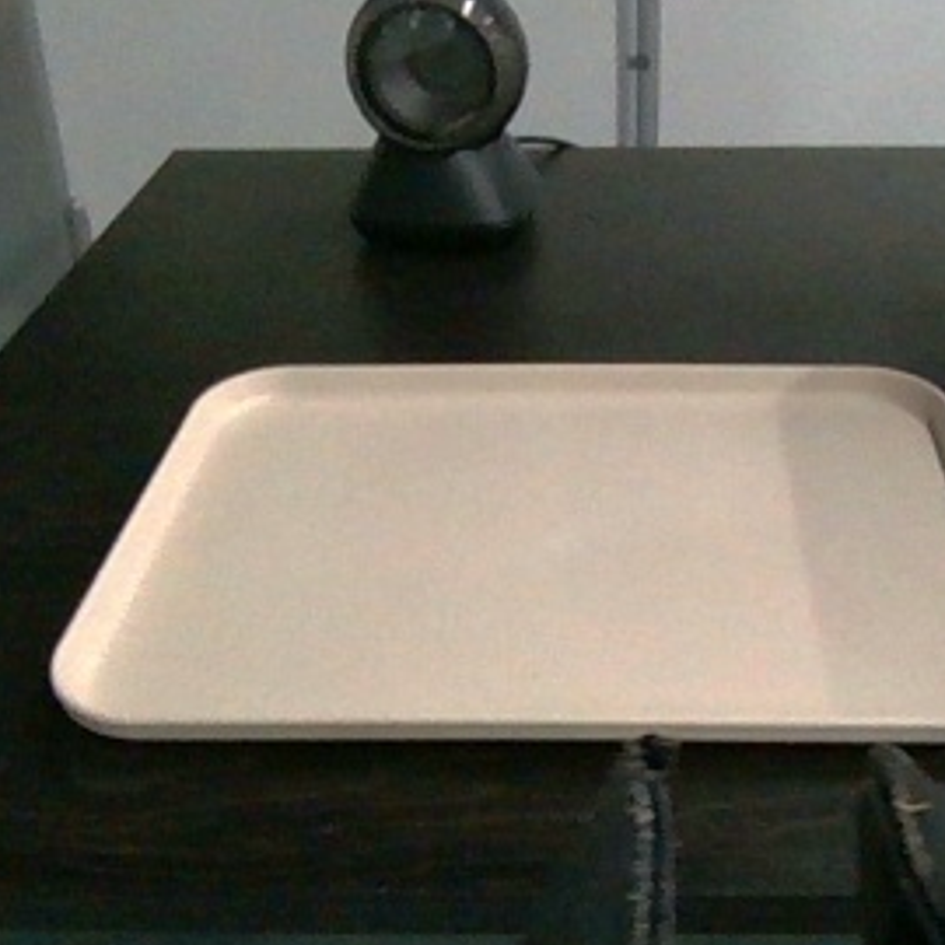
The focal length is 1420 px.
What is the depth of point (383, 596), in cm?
47.5
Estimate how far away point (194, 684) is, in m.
0.432
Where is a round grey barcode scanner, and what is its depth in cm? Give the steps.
Pixel: (439, 47)
Edge pixels: (363, 111), (521, 104)
Size in the image = √((521 − 363)² + (111 − 104)²) = 158 px
True size ≈ 8.0 cm
Depth = focal length × true size / size in the image = 1420 × 8.0 / 158 = 71.9 cm
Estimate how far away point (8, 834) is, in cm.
38.3
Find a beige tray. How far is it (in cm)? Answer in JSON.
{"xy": [362, 551], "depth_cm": 49.8}
